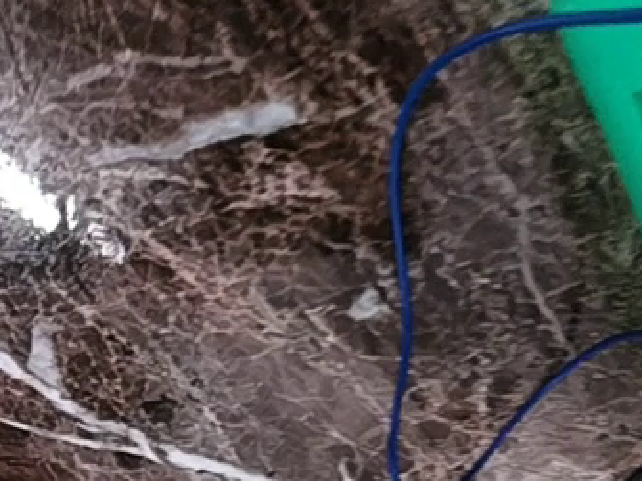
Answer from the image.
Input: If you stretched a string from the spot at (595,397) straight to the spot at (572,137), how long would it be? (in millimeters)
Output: I'd say 70 mm.
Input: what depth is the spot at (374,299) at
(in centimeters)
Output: Depth: 13.9 cm.
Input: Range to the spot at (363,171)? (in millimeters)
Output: Approximately 127 mm.
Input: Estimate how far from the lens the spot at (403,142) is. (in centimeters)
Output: Estimated at 12.4 cm.
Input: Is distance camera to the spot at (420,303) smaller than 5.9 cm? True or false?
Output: False
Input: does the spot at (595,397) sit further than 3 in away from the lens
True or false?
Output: True
